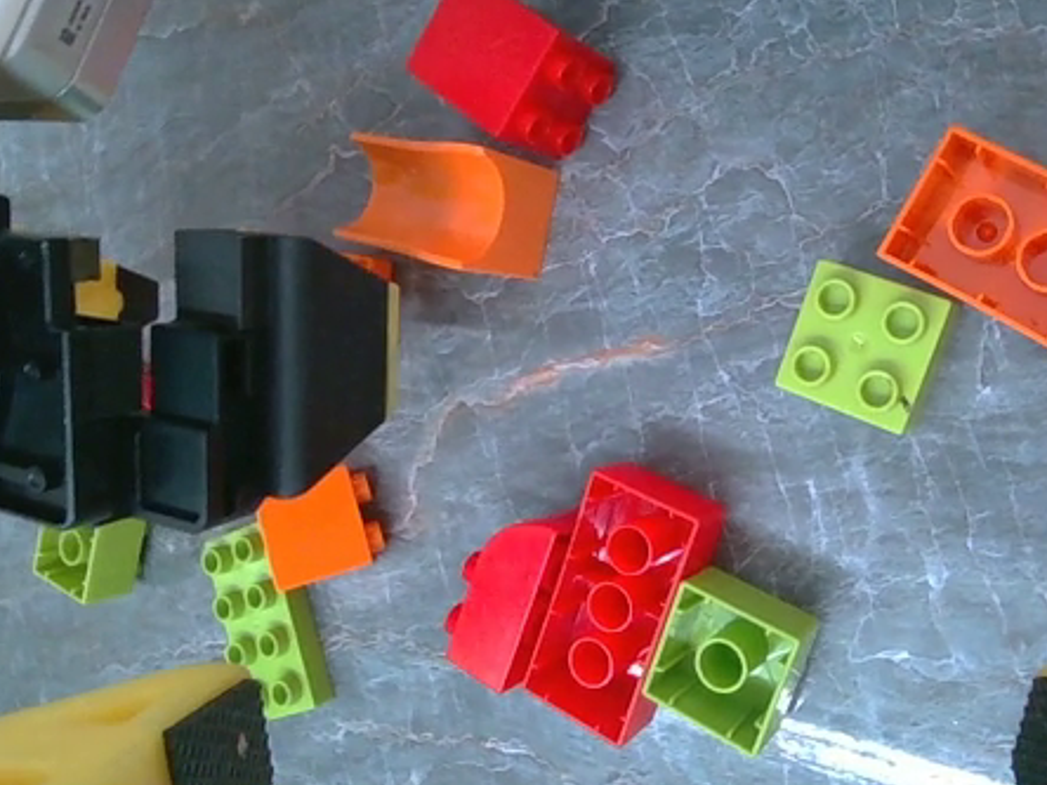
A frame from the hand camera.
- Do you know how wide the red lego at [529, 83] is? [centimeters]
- about 3.1 centimeters
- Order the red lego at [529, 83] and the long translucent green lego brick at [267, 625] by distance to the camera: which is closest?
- the red lego
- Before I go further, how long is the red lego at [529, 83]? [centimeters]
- about 4.9 centimeters
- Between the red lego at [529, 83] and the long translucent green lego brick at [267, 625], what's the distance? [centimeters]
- about 19.7 centimeters
